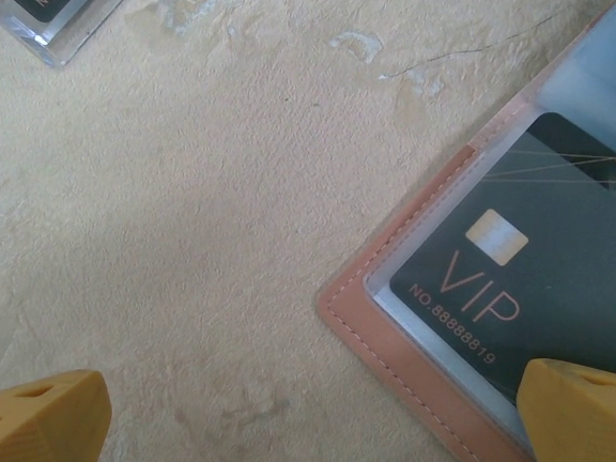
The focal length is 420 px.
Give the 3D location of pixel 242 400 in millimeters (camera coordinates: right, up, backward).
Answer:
(-17, -45, -109)

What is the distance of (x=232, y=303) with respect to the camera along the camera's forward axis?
0.115 m

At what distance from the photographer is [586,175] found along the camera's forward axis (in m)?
0.096

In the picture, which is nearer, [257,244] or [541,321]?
[541,321]

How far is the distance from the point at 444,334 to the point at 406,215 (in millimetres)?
32

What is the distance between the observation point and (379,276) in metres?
0.106

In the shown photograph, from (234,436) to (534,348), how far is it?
7.6cm

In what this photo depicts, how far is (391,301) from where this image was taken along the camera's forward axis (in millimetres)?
103

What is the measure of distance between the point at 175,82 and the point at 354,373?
102 mm

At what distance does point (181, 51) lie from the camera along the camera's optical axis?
0.133 metres

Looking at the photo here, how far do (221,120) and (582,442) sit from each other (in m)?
0.116

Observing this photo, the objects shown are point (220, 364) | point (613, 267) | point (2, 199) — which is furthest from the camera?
point (2, 199)

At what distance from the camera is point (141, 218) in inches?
4.89

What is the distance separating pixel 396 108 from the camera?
0.386ft

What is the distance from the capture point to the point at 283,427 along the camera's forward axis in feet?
0.349

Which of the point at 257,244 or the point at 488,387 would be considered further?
the point at 257,244

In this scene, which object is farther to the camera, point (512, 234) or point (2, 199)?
point (2, 199)

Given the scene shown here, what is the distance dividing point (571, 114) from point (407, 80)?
0.043m

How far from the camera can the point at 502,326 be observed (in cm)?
9.4

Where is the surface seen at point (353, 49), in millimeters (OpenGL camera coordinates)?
(13, 54, -123)

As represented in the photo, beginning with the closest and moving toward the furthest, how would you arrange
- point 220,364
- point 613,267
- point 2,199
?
point 613,267 < point 220,364 < point 2,199

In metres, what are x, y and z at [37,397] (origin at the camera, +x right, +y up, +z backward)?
(-0.051, -0.031, -0.077)

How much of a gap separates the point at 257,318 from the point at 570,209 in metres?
0.082
